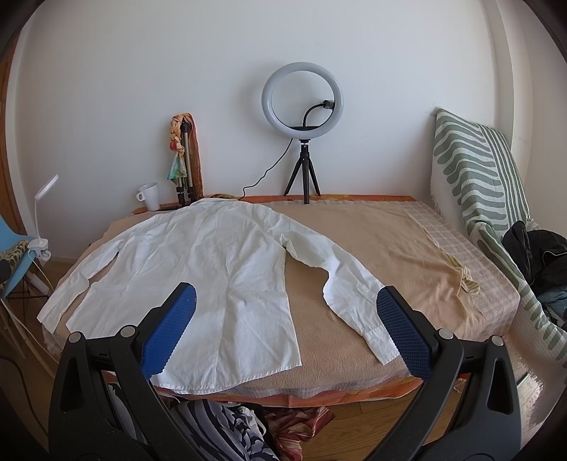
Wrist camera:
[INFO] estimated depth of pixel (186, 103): 24.6 inches
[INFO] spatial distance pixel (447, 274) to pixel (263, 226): 18.6 inches
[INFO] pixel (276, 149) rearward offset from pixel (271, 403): 14.3 inches
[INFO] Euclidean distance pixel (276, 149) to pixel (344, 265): 19.2 inches
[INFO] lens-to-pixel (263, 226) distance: 22.6 inches
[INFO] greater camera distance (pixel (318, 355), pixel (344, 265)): pixel (344, 265)
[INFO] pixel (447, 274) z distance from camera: 14.5 inches
